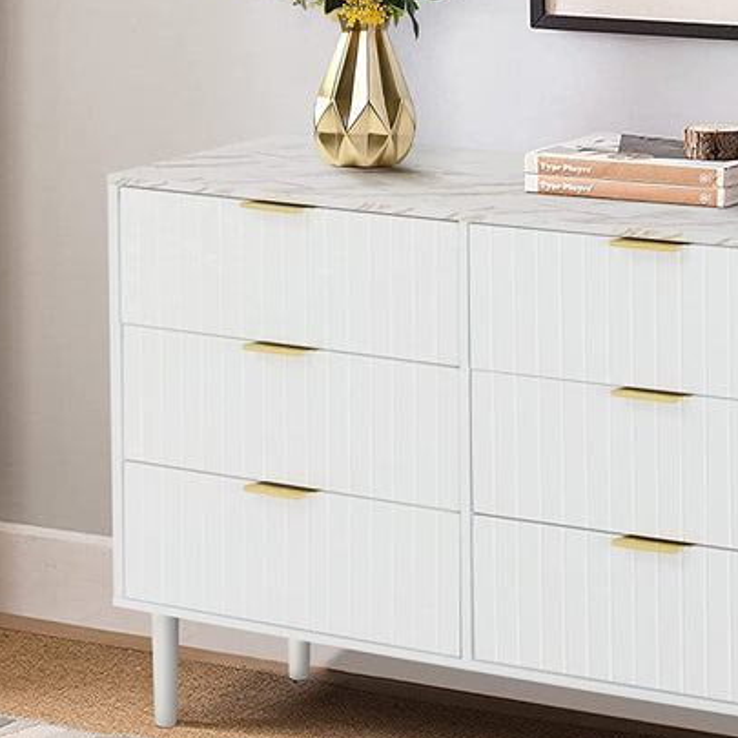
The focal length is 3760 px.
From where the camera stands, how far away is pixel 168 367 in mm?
4955

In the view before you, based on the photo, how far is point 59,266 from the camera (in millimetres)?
5846

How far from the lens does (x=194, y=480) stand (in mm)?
4975

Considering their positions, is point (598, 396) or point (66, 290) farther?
point (66, 290)

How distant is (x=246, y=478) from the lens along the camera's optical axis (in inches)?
193

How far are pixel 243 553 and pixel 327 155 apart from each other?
21.0 inches

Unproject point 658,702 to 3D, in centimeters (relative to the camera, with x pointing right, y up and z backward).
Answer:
(36, -41, -467)

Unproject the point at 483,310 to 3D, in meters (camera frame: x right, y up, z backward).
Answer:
(0.14, 0.07, -4.54)

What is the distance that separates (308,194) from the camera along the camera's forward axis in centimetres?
473

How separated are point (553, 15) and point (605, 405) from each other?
0.80 meters

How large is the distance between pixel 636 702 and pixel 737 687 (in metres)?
0.77

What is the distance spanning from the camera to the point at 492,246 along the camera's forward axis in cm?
450

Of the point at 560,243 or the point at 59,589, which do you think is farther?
the point at 59,589

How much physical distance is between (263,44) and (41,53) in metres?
0.46

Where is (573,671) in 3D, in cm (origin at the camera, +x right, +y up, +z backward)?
(25, -37, -461)

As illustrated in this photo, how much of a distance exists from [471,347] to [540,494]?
198mm

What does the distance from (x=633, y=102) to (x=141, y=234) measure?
27.1 inches

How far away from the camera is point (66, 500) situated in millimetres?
5937

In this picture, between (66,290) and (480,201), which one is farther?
(66,290)

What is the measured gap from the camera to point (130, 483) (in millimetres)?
5063

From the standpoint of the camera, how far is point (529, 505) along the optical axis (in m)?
4.58
